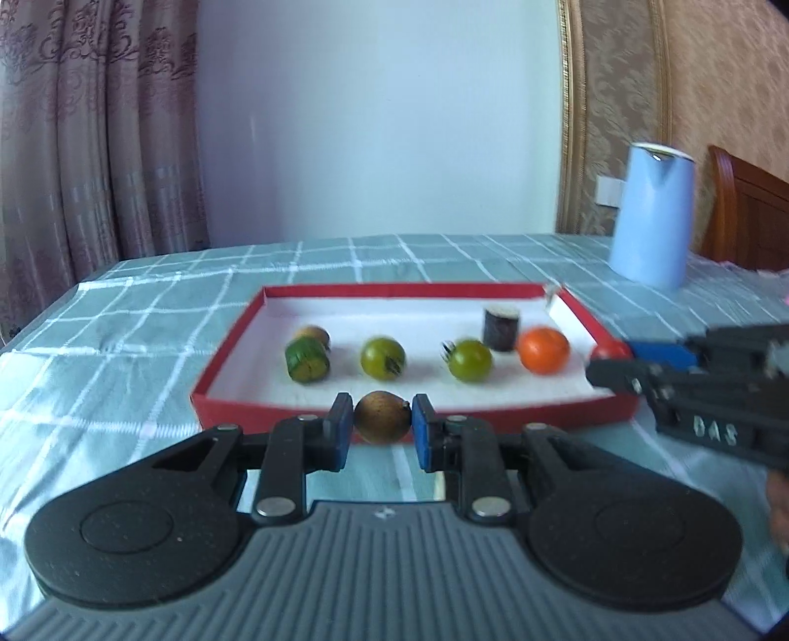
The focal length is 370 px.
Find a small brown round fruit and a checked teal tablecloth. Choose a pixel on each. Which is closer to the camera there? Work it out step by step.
Small brown round fruit: pixel (381, 415), depth ≈ 13.4 cm
Checked teal tablecloth: pixel (124, 345), depth ≈ 32.0 cm
Comparison: 13.4 < 32.0
Closer to the camera: small brown round fruit
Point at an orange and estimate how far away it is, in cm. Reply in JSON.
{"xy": [543, 349], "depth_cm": 27.8}
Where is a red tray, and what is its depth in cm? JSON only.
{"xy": [237, 340], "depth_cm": 29.5}
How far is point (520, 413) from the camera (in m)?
0.207
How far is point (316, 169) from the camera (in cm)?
114.5
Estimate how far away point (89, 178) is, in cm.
62.8
